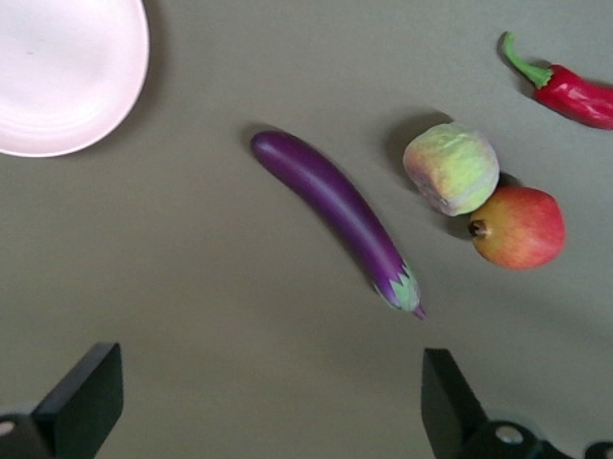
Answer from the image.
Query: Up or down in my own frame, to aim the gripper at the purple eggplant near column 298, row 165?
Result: up
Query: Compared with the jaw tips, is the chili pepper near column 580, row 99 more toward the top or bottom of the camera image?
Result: top
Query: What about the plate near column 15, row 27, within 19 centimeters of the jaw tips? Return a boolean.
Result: false
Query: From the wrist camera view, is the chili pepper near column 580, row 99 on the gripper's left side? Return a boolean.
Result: false
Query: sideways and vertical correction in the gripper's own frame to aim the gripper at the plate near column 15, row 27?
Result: 8 inches left, 6 inches up
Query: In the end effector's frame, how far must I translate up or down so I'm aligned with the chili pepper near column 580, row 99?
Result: 4 inches up
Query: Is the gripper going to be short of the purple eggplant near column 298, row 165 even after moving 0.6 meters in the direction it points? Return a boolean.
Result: false
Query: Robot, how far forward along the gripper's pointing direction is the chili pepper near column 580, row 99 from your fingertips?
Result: about 10 inches
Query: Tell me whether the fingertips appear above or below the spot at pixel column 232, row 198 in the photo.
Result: below
